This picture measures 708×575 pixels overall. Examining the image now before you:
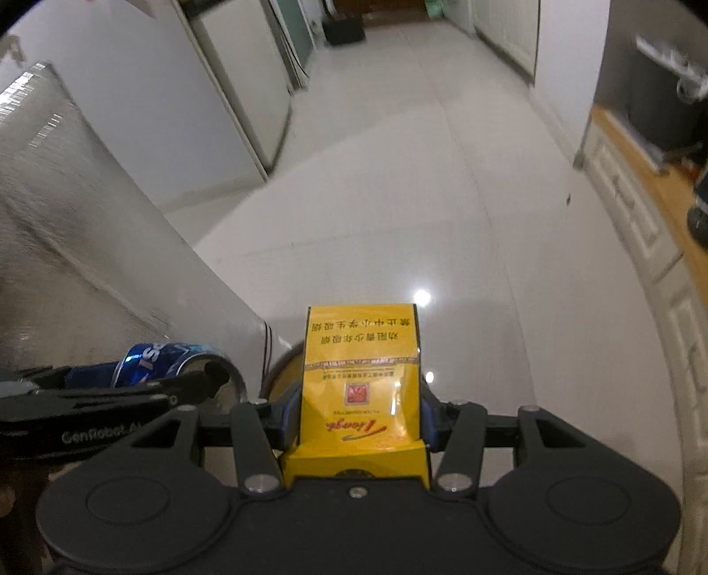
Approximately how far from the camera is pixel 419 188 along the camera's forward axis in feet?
2.965

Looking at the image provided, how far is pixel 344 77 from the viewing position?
53.36 inches

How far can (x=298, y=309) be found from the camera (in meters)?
0.798

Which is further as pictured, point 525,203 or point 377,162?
point 377,162

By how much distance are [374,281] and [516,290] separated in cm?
34.3

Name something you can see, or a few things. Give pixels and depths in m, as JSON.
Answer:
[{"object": "yellow box", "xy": [361, 381], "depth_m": 0.122}]

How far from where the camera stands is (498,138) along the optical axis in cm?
95.5

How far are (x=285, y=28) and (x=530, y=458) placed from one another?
5.542ft

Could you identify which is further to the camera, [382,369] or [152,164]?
[152,164]

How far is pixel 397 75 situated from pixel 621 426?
5.257 ft

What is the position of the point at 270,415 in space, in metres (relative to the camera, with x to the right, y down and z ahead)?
(-0.030, 0.036, 0.101)

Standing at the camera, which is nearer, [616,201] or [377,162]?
[616,201]

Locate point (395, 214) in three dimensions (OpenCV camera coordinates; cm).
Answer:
(9.1, -25.2, 87.3)

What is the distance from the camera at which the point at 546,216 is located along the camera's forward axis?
2.570 feet

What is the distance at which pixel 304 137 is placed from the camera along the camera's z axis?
3.720ft

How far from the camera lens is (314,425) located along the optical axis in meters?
0.113

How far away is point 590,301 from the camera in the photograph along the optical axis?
0.657 meters

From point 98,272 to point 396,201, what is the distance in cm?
77.3
